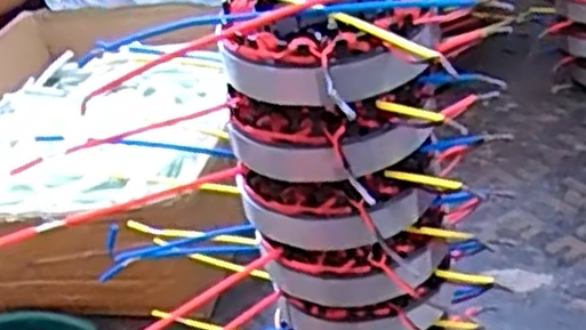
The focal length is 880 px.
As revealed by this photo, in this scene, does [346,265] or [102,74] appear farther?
[102,74]

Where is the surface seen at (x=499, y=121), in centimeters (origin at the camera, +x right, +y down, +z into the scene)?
(16.8, -3.5, 70.4)

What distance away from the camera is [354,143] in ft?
1.098

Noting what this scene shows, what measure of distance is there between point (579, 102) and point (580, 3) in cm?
8.4

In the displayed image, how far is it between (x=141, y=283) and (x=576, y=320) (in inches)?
10.12

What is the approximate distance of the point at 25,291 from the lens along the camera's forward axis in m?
0.554

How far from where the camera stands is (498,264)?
21.62 inches

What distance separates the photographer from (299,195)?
0.359 meters

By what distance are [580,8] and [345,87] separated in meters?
0.425

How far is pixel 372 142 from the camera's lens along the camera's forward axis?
1.112ft

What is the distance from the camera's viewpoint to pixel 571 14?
2.233ft

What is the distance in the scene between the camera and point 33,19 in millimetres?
768

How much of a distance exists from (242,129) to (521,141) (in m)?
0.382

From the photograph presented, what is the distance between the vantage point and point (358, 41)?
31.7 cm

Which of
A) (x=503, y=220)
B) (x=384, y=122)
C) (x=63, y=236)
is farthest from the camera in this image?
(x=503, y=220)

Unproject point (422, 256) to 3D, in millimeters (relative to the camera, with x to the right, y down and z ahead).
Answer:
(56, 40, 378)

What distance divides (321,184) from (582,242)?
277 mm

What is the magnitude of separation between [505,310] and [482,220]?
0.093 m

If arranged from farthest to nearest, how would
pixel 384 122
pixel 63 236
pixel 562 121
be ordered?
pixel 562 121 → pixel 63 236 → pixel 384 122

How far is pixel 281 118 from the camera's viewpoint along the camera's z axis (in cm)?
34.1

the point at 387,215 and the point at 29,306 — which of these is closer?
the point at 387,215

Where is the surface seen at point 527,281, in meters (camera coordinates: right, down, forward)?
(0.144, 0.072, 0.533)

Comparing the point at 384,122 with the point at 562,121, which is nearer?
the point at 384,122
